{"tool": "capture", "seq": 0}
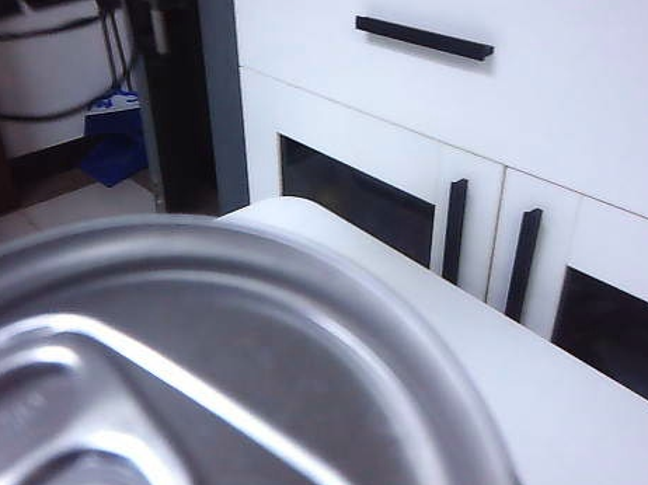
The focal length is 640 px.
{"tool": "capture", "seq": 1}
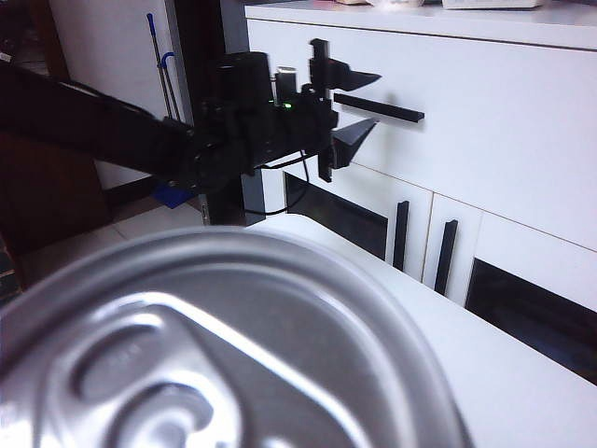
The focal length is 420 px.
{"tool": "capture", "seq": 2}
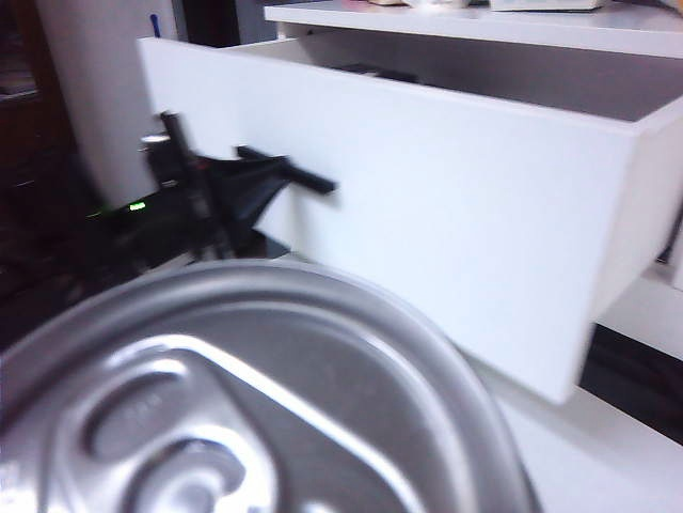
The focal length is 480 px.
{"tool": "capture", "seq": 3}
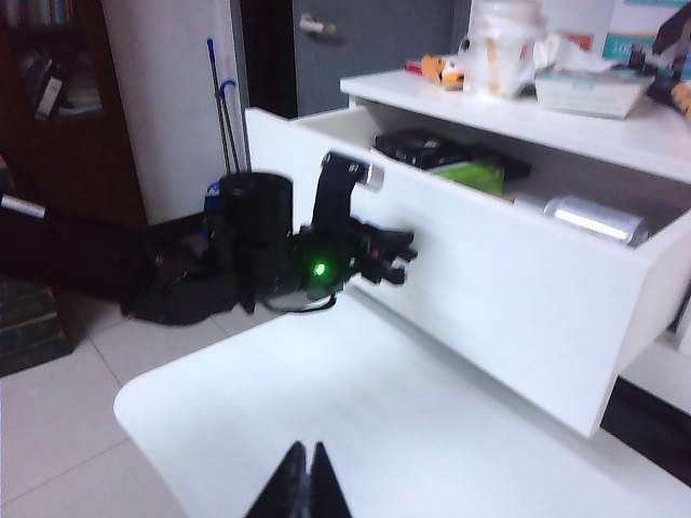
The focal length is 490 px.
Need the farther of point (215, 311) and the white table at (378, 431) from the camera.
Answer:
the white table at (378, 431)
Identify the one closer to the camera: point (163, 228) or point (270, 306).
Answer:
point (270, 306)
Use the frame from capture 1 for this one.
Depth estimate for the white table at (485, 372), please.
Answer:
18.0 in
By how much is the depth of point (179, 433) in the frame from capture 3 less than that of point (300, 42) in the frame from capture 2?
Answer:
5.3 in
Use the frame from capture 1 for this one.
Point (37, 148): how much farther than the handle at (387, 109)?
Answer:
54.7 in
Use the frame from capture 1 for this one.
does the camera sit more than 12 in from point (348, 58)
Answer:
yes
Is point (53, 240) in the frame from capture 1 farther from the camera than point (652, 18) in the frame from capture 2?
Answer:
yes
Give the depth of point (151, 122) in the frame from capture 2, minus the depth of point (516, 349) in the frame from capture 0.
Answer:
69.7 in
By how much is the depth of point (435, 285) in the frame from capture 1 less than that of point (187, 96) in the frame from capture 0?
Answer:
50.7 in
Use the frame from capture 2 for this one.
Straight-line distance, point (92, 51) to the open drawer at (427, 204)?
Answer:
85.1 in
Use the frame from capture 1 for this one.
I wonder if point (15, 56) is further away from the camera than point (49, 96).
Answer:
yes
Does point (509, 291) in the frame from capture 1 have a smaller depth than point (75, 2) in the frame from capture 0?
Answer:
no
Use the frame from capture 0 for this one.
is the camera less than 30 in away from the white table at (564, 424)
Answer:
yes
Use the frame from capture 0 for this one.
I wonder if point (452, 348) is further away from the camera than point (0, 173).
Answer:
no
